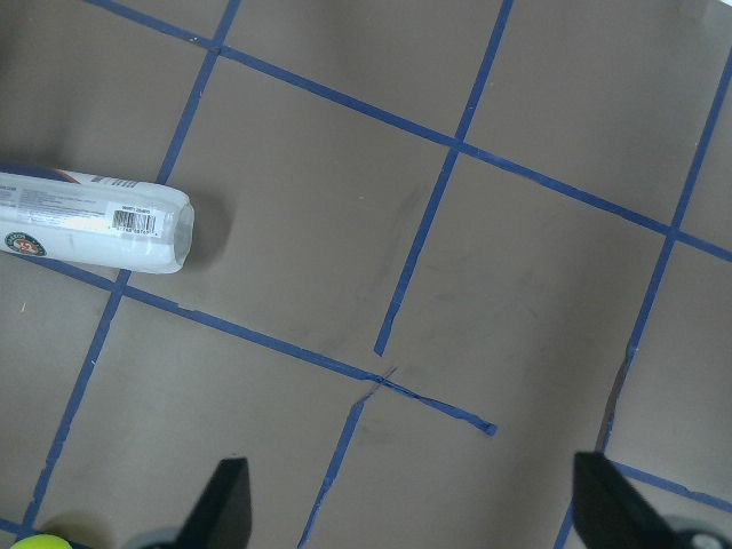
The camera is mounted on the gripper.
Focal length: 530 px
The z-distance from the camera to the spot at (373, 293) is 0.507 m.
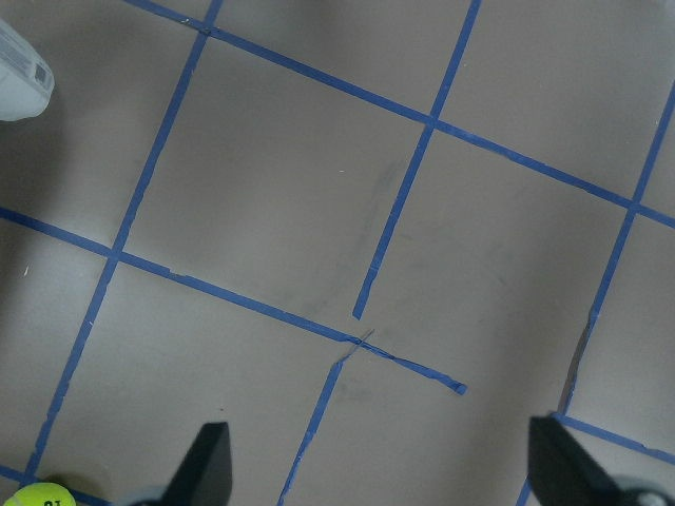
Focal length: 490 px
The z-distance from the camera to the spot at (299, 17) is 0.490 m.
